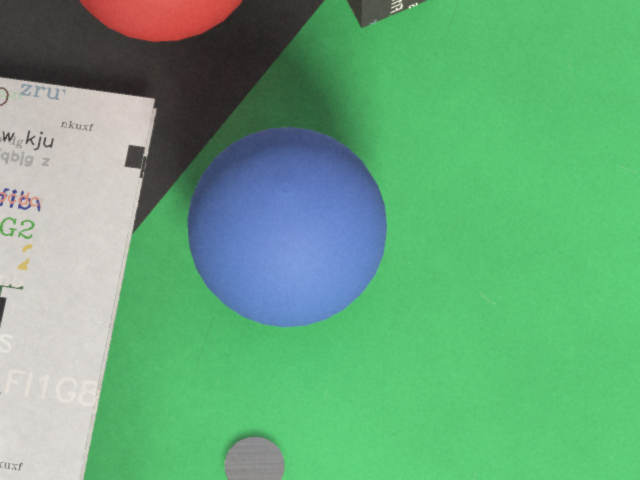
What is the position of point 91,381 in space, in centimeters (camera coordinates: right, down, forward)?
(-7.7, 4.8, 79.4)

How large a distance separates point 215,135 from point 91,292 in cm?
7.6

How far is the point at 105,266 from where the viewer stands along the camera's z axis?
809 mm

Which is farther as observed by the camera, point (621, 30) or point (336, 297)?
point (621, 30)

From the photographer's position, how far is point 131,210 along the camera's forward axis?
2.681ft

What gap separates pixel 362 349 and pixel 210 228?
0.077 m

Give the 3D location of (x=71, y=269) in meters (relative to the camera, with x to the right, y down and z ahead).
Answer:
(-0.085, 0.010, 0.809)

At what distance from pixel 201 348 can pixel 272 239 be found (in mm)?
69

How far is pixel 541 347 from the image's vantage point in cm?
80.8

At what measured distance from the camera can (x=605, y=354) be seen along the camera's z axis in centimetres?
80.7

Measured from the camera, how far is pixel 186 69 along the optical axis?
0.847 m

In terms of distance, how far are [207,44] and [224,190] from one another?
102mm

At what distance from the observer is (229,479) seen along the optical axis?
2.589 ft

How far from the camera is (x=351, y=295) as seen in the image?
0.777 meters

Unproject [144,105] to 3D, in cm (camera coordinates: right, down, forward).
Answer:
(-6.2, -4.7, 83.2)

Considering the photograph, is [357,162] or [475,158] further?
[475,158]

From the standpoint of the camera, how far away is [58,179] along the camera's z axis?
0.822m

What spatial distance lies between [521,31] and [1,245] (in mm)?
202

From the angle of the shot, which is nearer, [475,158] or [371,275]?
[371,275]

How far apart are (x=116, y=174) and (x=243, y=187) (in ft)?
0.252

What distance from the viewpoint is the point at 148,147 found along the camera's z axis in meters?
0.835
